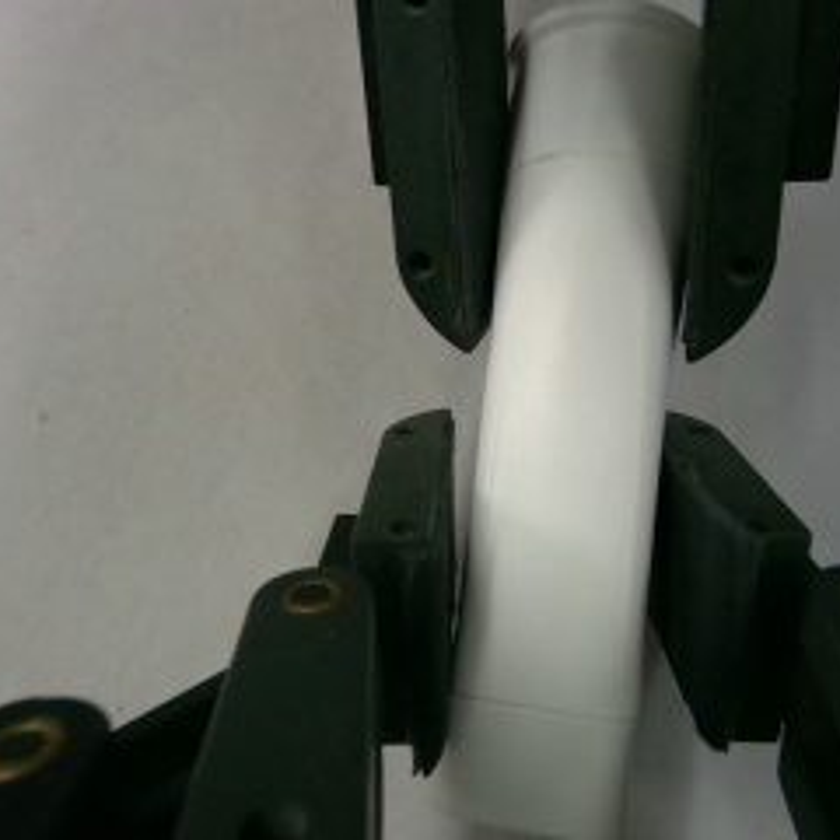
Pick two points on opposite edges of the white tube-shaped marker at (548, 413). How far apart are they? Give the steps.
Actual size ≈ 1.8 cm
Endpoints: (484, 407), (661, 425)
Size in the image = sqrt((661 - 484)^2 + (425 - 407)^2) = 178 px
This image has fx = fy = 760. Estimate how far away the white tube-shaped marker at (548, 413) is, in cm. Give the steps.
Depth = focal length * actual size / size in the image = 760 * 1.8 / 178 = 7.7 cm
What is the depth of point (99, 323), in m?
0.140
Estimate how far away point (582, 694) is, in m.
0.071
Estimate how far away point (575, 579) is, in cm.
7.3
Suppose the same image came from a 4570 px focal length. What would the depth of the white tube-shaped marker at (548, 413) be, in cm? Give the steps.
Depth = focal length * actual size / size in the image = 4570 * 1.8 / 178 = 46.2 cm
